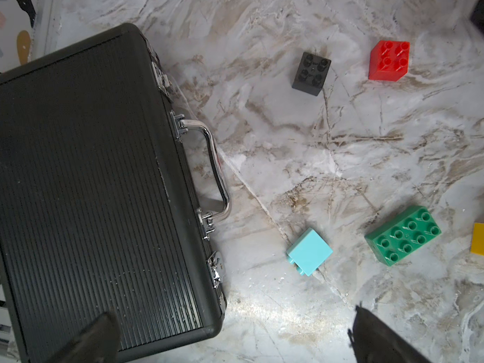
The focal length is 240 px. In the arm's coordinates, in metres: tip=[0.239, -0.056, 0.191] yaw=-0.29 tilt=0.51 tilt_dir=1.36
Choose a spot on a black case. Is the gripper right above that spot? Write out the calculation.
Black case: pixel (99, 228)
Where the gripper would land: (241, 240)
Error right in the picture ~ -0.134 m
Error up in the picture ~ 0.019 m
Picture right, in the arm's axes = (cos(yaw), sin(yaw)) = (cos(-0.29), sin(-0.29)) = (0.958, -0.286)
Picture up, in the arm's axes = (-sin(yaw), cos(yaw)) = (0.286, 0.958)
Move = error right * picture right + error up * picture up = -0.134 * (0.958, -0.286) + 0.019 * (0.286, 0.958) = (-0.123, 0.057) m
Target = tip + move = (0.239, -0.056) + (-0.123, 0.057) = (0.116, 0.001) m
Distance to move = sqrt((-0.123)**2 + 0.057**2) = 0.136 m
Lined up (within 0.02 m)? 0.136 >= 0.02, so no
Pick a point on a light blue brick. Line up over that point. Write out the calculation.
Light blue brick: pixel (310, 250)
Where the gripper would land: (241, 240)
Error right in the picture ~ 0.076 m
Error up in the picture ~ -0.007 m
Picture right, in the arm's axes = (cos(yaw), sin(yaw)) = (cos(-0.29), sin(-0.29)) = (0.958, -0.286)
Picture up, in the arm's axes = (-sin(yaw), cos(yaw)) = (0.286, 0.958)
Move = error right * picture right + error up * picture up = 0.076 * (0.958, -0.286) + (-0.007) * (0.286, 0.958) = (0.071, -0.028) m
Target = tip + move = (0.239, -0.056) + (0.071, -0.028) = (0.310, -0.084) m
Distance to move = sqrt(0.071**2 + (-0.028)**2) = 0.076 m
Lined up to begin with (within 0.02 m)? 0.076 >= 0.02, so no
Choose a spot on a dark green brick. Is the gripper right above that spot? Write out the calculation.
Dark green brick: pixel (404, 234)
Where the gripper would land: (241, 240)
Error right in the picture ~ 0.172 m
Error up in the picture ~ 0.012 m
Picture right, in the arm's axes = (cos(yaw), sin(yaw)) = (cos(-0.29), sin(-0.29)) = (0.958, -0.286)
Picture up, in the arm's axes = (-sin(yaw), cos(yaw)) = (0.286, 0.958)
Move = error right * picture right + error up * picture up = 0.172 * (0.958, -0.286) + 0.012 * (0.286, 0.958) = (0.168, -0.038) m
Target = tip + move = (0.239, -0.056) + (0.168, -0.038) = (0.407, -0.094) m
Distance to move = sqrt(0.168**2 + (-0.038)**2) = 0.172 m
Lined up (within 0.02 m)? 0.172 >= 0.02, so no
